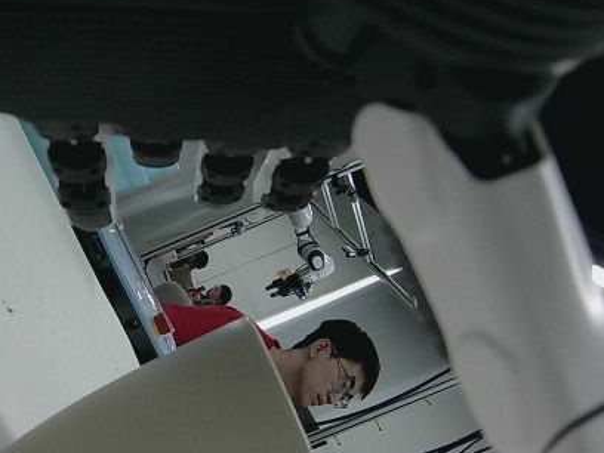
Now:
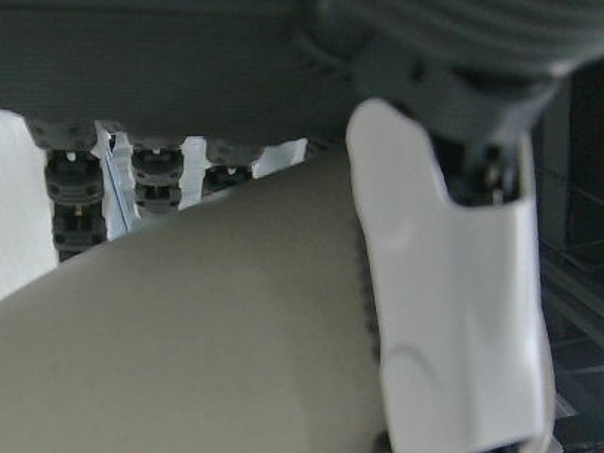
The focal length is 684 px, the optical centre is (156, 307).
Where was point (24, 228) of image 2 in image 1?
[94, 327]
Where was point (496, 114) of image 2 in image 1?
on the gripper
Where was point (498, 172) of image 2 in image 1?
on the gripper
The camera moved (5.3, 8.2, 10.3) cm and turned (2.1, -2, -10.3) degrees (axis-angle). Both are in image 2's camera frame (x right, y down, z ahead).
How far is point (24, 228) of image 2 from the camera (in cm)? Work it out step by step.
Same point in image 1: (94, 327)
Lens distortion: small
Corrected for the turn = (94, 327) rotated by (-2.1, 2, 10.3) degrees = (113, 343)
Shift in y = 343 - 228 = 115 px
Pixels from centre = 343 - 307 = 36 px
Depth = (focal length * move down - pixels from centre * move ahead) / shift = (684 * 8.2 - 36 * 10.3) / 115 = (5608.8 - 370.8) / 115 = 5238 / 115 = 45.5 cm
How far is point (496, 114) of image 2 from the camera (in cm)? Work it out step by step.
Same point in image 1: it moves with the camera, so can't triangulate
Estimated depth: about 6.8 cm
